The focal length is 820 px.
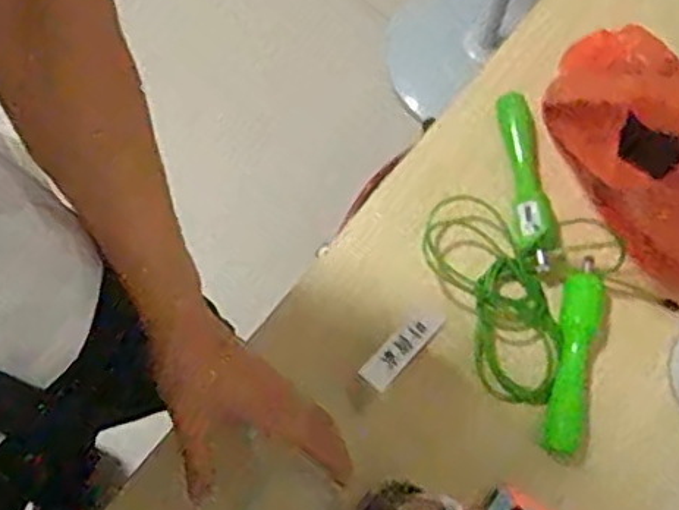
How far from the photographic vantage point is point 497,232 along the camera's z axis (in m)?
0.750

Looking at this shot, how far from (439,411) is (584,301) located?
191 mm

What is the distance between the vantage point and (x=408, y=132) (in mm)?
1685

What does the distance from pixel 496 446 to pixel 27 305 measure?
0.505 meters

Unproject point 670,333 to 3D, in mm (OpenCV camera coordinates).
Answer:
(302, 71, 757)

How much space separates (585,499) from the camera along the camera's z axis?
78.2 centimetres

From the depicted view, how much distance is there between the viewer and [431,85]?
1664 mm

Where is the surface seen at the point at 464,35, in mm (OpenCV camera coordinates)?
(245, -437, 1628)

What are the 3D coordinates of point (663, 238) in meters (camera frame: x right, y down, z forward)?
(0.289, -0.016, 0.739)

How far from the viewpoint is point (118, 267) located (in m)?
0.538

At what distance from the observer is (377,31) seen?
1.673 metres

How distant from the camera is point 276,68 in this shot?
168.3 centimetres

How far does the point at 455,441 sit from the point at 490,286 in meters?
0.179

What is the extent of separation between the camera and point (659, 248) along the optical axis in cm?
74.6

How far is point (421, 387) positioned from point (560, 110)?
0.997ft

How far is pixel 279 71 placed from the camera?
5.544 feet

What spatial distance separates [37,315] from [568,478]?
1.766 ft

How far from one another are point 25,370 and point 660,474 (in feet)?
1.864
